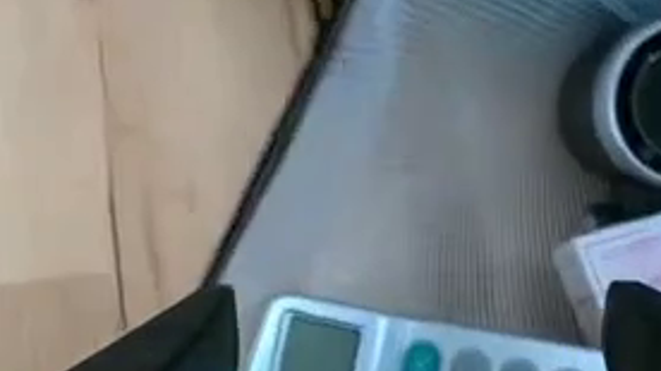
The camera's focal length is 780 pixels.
<question>Next: pixel (638, 333) or pixel (82, 223), which is closer to the camera?</question>
<answer>pixel (638, 333)</answer>
<question>Judge whether pixel (140, 230) lies more than 0.6 meters away from the camera. Reply YES or NO.</question>
<answer>NO</answer>
<question>Pixel (1, 309) further away than pixel (94, 39)? Reply YES or NO.</question>
<answer>NO</answer>
<question>Depth of pixel (156, 343) from the viewer? (Unit: metres) Roughly is fine. Just the number.</question>
<answer>0.08</answer>
<question>Report the depth value at pixel (25, 228). (Unit: metres) Roughly is fine. Just the number.</question>
<answer>0.27</answer>
<question>If you measured straight from pixel (25, 228) to pixel (94, 39) with a ruler, what would you get? (Unit: metres) Roughly is fine. Just the number.</question>
<answer>0.08</answer>
<question>Quick check: how far is pixel (638, 333) from pixel (156, 343)? (Unit: metres) Roughly is fine. Just the number.</question>
<answer>0.06</answer>
